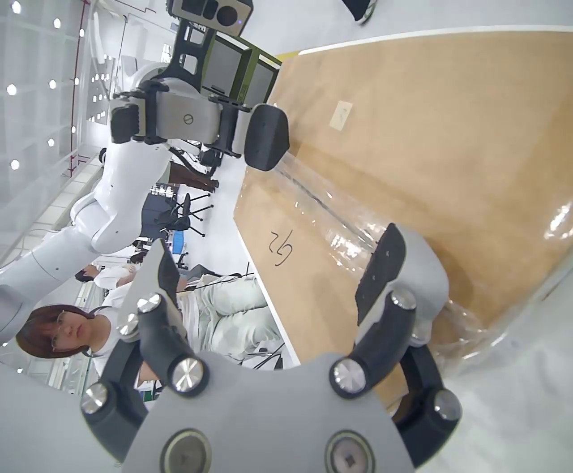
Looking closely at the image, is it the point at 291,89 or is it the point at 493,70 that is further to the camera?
the point at 291,89

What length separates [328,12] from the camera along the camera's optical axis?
1491mm

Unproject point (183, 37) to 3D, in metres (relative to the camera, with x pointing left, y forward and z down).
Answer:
(0.093, 0.202, -0.193)

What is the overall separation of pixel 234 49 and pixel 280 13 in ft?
4.44

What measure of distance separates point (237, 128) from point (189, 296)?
985 mm

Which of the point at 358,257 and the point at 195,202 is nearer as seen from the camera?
the point at 358,257

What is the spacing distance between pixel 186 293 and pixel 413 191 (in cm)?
112.3

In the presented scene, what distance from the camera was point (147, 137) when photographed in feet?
0.60

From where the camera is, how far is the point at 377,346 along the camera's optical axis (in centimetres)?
6.0

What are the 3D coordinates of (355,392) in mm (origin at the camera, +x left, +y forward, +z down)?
(-20, 51, 41)

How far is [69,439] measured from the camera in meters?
0.26

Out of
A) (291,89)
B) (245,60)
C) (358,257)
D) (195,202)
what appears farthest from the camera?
(195,202)

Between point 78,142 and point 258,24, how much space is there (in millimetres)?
5379

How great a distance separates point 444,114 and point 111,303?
113.8 centimetres

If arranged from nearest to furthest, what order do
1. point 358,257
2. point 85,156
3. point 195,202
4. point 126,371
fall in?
1. point 126,371
2. point 358,257
3. point 195,202
4. point 85,156

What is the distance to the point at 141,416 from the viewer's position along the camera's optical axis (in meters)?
0.06

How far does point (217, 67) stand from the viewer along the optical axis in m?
1.58

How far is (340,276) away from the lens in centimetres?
14.4

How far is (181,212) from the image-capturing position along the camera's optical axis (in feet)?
12.01

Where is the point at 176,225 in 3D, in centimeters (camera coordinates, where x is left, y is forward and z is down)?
(162.7, 344.3, -6.9)

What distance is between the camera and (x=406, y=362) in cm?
7.2

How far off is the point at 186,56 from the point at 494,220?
30.2 centimetres

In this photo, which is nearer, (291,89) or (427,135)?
(427,135)
